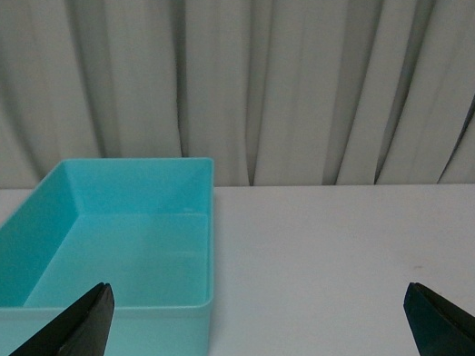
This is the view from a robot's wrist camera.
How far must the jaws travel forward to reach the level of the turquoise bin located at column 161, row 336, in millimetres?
Estimated 135 mm.

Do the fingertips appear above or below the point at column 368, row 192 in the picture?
The fingertips appear below the point at column 368, row 192 in the picture.

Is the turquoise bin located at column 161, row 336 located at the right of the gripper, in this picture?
nope

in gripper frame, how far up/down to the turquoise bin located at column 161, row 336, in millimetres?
It's 177 mm down.

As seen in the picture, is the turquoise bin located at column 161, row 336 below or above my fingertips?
The turquoise bin located at column 161, row 336 appears below the fingertips in the picture.

